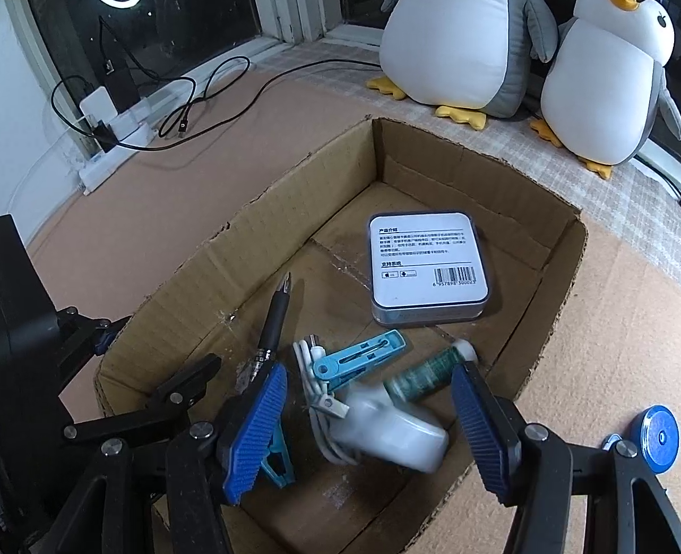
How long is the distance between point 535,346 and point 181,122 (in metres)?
0.44

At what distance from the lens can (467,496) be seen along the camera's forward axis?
0.14 meters

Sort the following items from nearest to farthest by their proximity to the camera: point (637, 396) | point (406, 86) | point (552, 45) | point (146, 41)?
1. point (637, 396)
2. point (552, 45)
3. point (406, 86)
4. point (146, 41)

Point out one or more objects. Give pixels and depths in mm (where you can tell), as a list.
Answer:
- cardboard box (557, 284)
- white charger (393, 431): 136 mm

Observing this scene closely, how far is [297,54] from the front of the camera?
0.46 metres

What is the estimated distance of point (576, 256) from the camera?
0.455 feet

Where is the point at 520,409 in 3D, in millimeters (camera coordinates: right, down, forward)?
(105, 79, 161)

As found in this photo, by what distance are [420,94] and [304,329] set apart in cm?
27.9

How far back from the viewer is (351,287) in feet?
0.70

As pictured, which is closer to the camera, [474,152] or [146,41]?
[474,152]

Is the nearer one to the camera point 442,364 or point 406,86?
point 442,364

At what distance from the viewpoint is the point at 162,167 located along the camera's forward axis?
33.7 cm

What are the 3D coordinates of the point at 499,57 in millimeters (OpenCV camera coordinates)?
(150, -218, 240)

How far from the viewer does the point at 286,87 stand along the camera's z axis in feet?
1.27

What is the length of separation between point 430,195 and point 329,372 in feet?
0.49

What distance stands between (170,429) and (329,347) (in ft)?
0.35

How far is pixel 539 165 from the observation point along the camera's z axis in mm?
263

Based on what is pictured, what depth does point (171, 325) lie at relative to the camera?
0.591 feet
